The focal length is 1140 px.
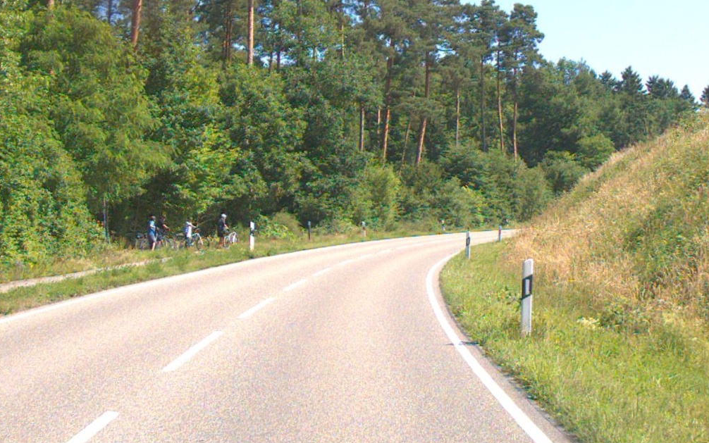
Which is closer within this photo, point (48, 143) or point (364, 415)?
point (364, 415)

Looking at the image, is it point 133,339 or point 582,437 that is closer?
point 582,437

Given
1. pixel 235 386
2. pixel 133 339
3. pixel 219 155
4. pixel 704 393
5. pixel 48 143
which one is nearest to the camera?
pixel 704 393

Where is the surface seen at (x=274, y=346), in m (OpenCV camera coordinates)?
(-0.92, 1.37, 13.12)

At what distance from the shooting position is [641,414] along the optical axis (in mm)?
8088

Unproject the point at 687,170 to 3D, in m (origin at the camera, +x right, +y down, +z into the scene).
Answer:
(6.82, -0.99, 23.51)

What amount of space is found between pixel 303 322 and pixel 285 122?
52790 mm

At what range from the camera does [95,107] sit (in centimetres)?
4029

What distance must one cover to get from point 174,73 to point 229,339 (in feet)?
143

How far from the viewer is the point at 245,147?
71323 mm

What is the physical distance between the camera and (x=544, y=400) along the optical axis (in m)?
9.71

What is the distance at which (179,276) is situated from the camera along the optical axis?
86.6 ft

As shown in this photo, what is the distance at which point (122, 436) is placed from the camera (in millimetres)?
7742

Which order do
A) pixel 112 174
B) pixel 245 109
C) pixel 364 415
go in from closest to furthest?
pixel 364 415
pixel 112 174
pixel 245 109

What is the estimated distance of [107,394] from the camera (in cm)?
937

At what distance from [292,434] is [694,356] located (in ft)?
18.3

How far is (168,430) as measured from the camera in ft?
26.2

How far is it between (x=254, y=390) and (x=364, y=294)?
12.0m

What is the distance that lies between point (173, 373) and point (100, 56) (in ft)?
108

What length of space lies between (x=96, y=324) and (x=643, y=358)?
725cm

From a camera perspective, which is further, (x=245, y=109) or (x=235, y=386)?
(x=245, y=109)

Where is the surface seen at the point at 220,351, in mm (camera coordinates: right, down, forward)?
(-1473, 1365, 12461)

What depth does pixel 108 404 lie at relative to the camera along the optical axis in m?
8.93
